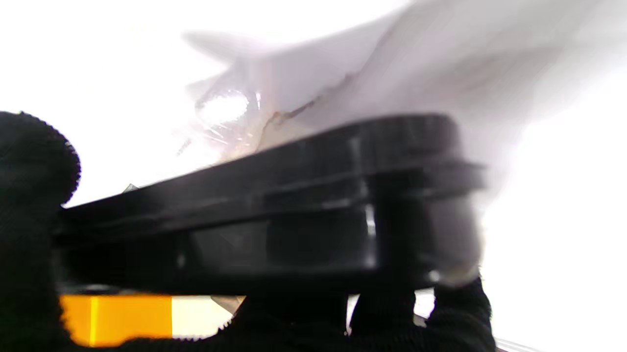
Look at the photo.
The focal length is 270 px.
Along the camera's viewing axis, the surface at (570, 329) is 220 mm out.
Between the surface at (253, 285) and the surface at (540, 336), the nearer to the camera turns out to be the surface at (253, 285).
